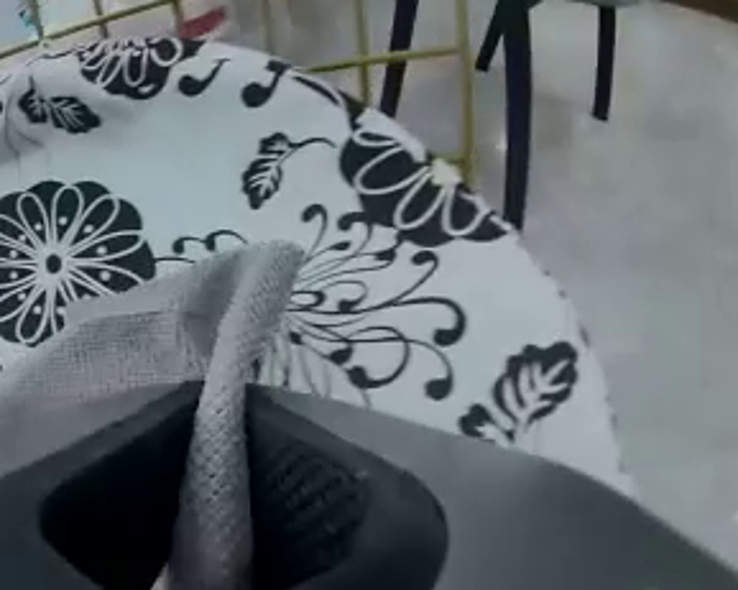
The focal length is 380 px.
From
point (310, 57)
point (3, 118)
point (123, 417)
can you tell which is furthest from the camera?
point (310, 57)

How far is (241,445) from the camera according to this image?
9.6 cm

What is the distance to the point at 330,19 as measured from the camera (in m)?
1.14

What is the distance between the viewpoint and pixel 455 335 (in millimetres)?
120

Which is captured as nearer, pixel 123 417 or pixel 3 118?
pixel 123 417

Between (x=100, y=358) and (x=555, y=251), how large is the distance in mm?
784

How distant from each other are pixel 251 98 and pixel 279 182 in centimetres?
3.4

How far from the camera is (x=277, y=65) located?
4.70 inches

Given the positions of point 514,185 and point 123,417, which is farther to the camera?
point 514,185

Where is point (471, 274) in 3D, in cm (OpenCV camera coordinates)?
(3.1, -0.6, 12.4)

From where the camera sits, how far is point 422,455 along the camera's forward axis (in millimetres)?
83

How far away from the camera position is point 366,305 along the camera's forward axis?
0.13 m

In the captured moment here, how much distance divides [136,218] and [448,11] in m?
1.45

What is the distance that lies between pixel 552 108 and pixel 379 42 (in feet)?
1.84

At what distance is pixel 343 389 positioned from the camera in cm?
12.2

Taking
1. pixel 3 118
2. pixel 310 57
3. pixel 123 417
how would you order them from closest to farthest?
pixel 123 417, pixel 3 118, pixel 310 57

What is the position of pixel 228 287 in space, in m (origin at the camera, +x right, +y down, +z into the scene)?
(-0.042, -0.001, 0.114)

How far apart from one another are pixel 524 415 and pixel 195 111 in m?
0.15

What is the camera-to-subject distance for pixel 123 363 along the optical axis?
0.11 meters

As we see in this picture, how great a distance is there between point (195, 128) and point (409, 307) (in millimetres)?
101

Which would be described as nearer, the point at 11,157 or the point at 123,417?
the point at 123,417

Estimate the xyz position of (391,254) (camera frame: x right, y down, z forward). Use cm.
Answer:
(0.8, -1.3, 13.3)

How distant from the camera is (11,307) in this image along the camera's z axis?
132 mm
